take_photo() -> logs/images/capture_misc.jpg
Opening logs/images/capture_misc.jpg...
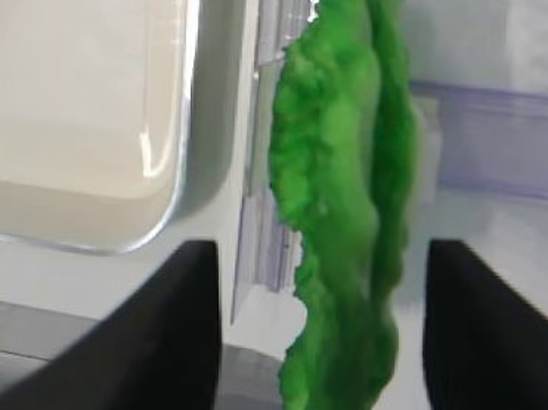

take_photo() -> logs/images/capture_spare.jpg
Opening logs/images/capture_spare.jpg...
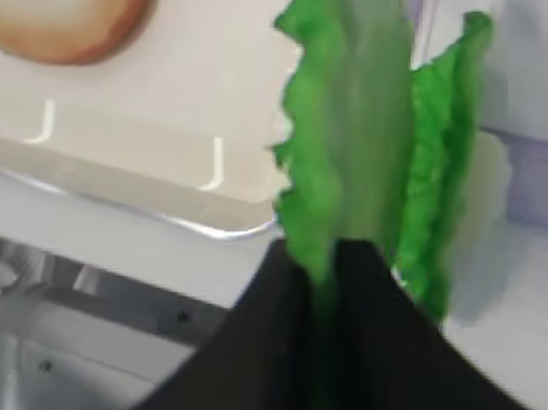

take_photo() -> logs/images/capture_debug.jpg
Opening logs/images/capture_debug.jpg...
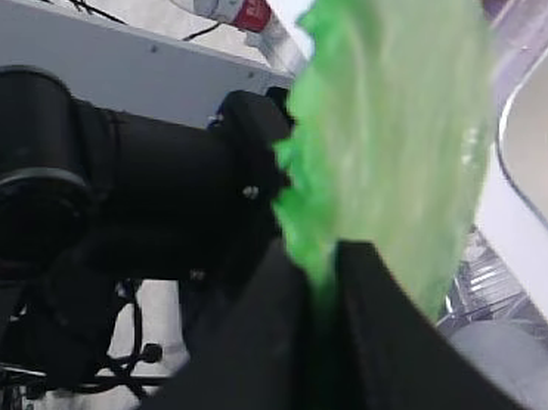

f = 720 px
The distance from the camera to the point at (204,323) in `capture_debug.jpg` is 47.0 centimeters.
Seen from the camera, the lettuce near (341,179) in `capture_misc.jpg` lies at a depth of 11.2 centimeters.
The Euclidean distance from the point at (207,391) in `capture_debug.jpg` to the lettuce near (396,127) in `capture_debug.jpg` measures 6.7 centimeters.
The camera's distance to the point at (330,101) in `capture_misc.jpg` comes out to 11.3 centimeters.
